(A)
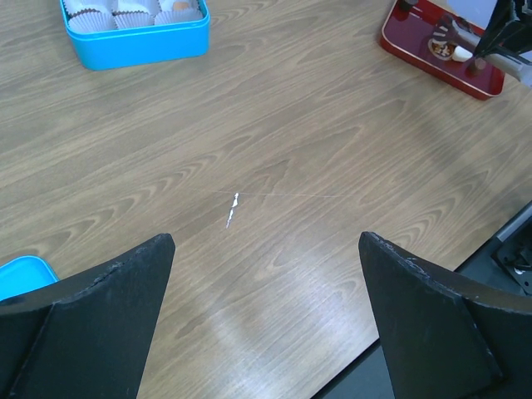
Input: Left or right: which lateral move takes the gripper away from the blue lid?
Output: right
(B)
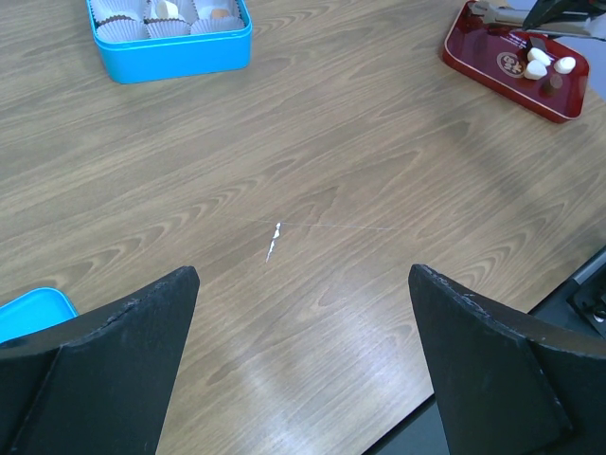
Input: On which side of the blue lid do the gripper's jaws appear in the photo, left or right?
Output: right
